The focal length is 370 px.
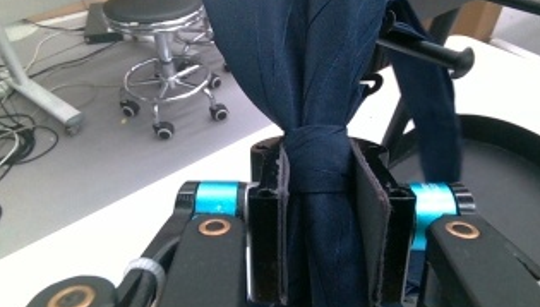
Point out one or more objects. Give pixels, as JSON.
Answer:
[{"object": "bunched navy tie", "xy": [319, 50]}]

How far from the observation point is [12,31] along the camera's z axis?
1.939m

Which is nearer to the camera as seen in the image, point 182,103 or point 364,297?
point 364,297

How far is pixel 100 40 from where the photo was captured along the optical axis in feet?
6.215

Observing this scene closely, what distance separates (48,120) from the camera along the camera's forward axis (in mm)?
1417

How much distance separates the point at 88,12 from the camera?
2.045 metres

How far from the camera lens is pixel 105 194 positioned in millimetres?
1157

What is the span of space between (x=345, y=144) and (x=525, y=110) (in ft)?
1.405

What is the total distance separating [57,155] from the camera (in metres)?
1.285

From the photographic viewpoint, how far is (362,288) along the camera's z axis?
8.3 cm

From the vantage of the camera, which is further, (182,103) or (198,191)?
(182,103)

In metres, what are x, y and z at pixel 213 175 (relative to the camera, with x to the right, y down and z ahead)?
(-0.052, 0.021, 0.347)

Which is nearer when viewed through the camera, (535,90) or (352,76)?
(352,76)

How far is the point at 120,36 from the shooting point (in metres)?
1.897

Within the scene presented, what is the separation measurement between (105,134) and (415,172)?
1.270 m

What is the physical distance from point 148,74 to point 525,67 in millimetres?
1456

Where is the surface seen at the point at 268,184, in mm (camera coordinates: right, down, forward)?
(0, 7, 79)
